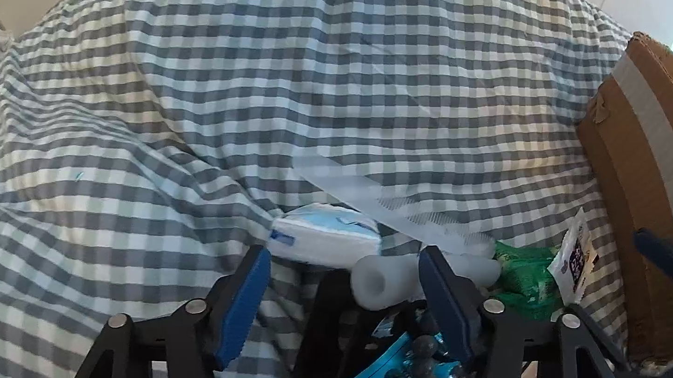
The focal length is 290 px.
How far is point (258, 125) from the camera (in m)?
0.207
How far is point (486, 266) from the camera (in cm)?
15.9
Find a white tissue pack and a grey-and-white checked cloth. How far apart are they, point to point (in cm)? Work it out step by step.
White tissue pack: at (321, 235), depth ~ 12.8 cm
Grey-and-white checked cloth: at (145, 121), depth ~ 19.6 cm
Offset across the image ~ 17.2 cm
Depth offset = 19.6 - 12.8 = 6.8 cm
Total distance = sqrt(offset across the image**2 + depth offset**2) = sqrt(17.2**2 + 6.8**2) = 18.5 cm
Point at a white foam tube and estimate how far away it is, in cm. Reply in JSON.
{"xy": [383, 283], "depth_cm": 10.6}
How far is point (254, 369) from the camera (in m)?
0.108
